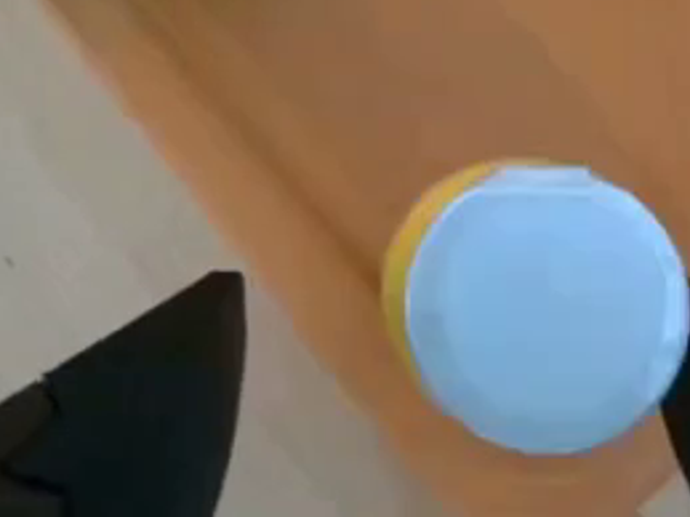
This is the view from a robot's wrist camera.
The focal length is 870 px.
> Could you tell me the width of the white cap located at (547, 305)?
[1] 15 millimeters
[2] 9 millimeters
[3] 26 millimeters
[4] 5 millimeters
[3] 26 millimeters
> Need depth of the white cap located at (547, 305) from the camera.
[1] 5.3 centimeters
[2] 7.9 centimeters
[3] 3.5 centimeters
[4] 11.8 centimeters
[2] 7.9 centimeters
